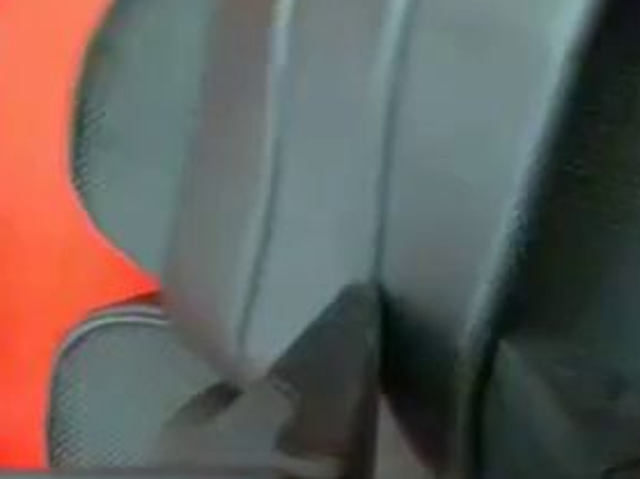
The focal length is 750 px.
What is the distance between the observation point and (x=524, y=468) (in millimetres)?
80

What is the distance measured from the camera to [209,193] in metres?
0.127

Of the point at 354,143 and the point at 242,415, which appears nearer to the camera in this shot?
the point at 242,415

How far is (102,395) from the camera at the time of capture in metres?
0.183

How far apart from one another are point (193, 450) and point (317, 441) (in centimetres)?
1.0

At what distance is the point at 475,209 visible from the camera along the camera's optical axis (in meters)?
0.086

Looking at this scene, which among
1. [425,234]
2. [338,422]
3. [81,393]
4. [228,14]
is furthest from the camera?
[81,393]

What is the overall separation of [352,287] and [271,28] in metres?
0.041

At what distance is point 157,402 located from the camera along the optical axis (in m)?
0.173

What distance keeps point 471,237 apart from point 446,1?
2.9cm

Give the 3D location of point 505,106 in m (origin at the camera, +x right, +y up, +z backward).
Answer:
(0.021, 0.015, -0.082)

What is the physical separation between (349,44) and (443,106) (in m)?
0.018

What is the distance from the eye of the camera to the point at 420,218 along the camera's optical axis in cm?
9.2

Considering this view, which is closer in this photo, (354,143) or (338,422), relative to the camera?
(338,422)

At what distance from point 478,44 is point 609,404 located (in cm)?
4.2

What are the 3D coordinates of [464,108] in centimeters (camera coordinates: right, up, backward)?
(1.7, 1.6, -8.6)

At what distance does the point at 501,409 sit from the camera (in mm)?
86

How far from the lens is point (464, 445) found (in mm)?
91

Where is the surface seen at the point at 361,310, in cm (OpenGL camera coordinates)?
(0.5, -0.9, -9.3)

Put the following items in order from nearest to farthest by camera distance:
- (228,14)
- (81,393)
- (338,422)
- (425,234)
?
(338,422), (425,234), (228,14), (81,393)

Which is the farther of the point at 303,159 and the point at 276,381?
the point at 303,159

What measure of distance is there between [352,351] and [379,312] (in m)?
0.016

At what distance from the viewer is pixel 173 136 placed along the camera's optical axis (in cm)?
15.3
